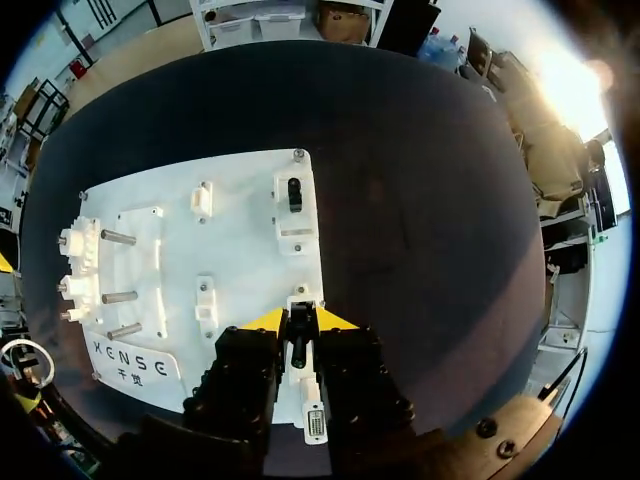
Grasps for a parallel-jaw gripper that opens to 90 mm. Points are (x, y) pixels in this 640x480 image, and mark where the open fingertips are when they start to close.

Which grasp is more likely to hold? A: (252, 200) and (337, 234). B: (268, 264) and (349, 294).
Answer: A

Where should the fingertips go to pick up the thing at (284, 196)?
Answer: [[271, 210], [326, 206]]

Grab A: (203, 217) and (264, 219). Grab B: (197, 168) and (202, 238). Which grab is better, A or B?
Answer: B

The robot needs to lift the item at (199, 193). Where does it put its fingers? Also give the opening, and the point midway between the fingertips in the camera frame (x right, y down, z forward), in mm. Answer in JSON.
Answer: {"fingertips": [[186, 200], [222, 197]], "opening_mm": 35, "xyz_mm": [-88, -29, 162]}

